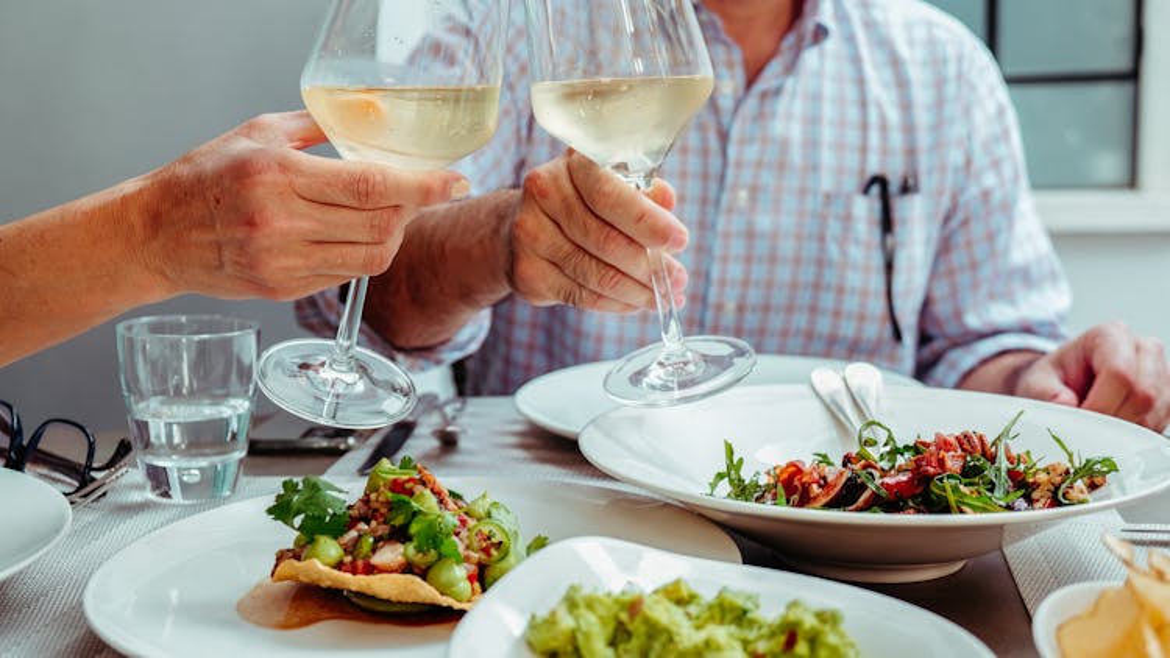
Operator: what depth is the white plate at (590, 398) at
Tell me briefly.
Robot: 4.1 ft or so.
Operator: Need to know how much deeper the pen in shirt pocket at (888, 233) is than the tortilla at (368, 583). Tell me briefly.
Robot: The pen in shirt pocket at (888, 233) is 2.6 ft farther back.
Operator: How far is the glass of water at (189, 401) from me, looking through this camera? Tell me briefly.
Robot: That's 3.6 ft.
